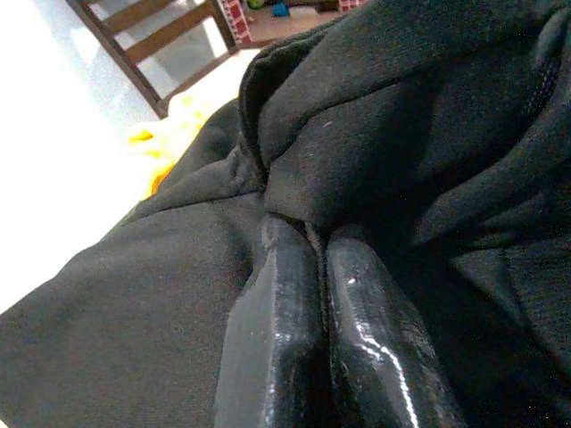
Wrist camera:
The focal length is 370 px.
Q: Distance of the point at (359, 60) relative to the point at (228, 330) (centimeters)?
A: 6.0 centimeters.
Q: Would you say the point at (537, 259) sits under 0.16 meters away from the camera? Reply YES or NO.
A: YES.
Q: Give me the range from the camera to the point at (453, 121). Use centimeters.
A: 8.0 centimeters.
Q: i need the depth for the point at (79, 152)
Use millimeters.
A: 909 millimeters.
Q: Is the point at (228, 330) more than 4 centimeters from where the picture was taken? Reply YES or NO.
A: YES.
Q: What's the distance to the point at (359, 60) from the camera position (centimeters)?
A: 7.5 centimeters.
